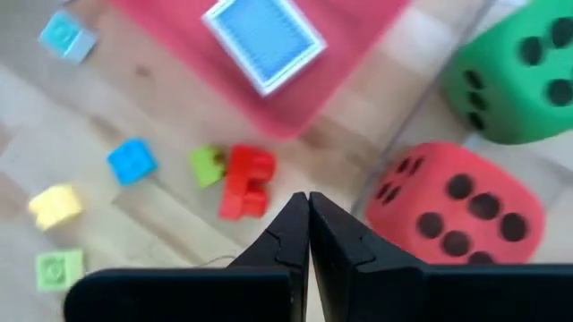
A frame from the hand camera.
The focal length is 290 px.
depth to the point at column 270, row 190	271 mm.
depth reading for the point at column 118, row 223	289 mm.
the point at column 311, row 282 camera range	268 mm.
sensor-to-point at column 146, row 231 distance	286 mm.
